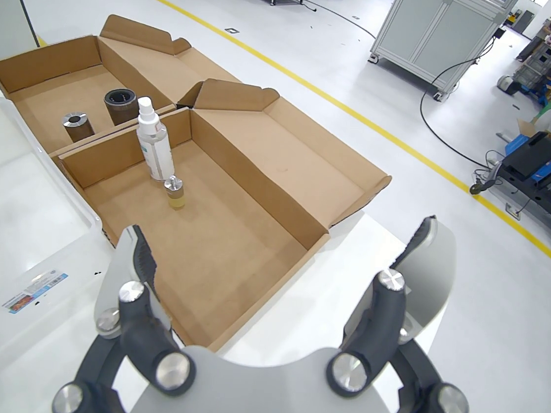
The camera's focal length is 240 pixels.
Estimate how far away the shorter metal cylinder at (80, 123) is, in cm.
37.4
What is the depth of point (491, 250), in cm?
135.6
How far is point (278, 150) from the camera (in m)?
0.441
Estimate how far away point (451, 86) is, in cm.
227.8
